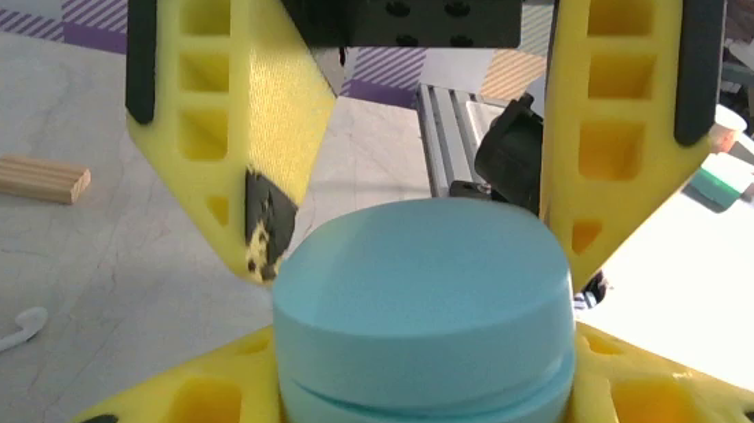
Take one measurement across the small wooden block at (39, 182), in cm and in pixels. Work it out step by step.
True size ~ 3.1 cm
Edges: (37, 199), (43, 160)
Apparent size = sqrt((43 - 37)**2 + (199 - 160)**2) = 39 px
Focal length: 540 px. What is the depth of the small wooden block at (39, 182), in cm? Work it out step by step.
Depth = focal length * true size / apparent size = 540 * 3.1 / 39 = 42.9 cm
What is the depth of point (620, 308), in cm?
48.0
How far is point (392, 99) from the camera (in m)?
0.739
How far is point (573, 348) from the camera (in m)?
0.068
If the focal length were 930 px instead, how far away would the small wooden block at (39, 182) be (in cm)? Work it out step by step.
Depth = focal length * true size / apparent size = 930 * 3.1 / 39 = 73.9 cm
